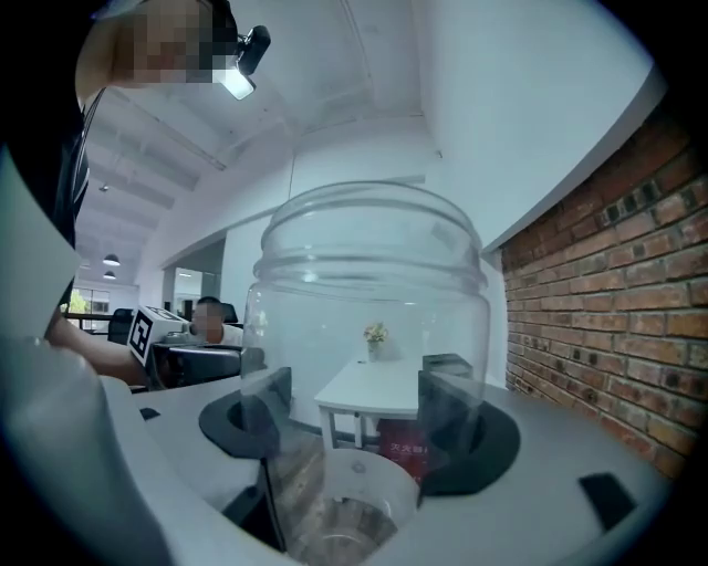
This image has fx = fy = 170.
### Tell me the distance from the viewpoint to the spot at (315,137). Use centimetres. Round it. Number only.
148

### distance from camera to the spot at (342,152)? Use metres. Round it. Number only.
1.36

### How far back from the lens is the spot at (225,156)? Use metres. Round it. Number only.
1.79

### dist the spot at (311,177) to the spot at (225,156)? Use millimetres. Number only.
1849

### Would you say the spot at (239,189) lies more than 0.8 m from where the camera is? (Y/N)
Y.

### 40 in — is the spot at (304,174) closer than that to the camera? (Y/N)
N.

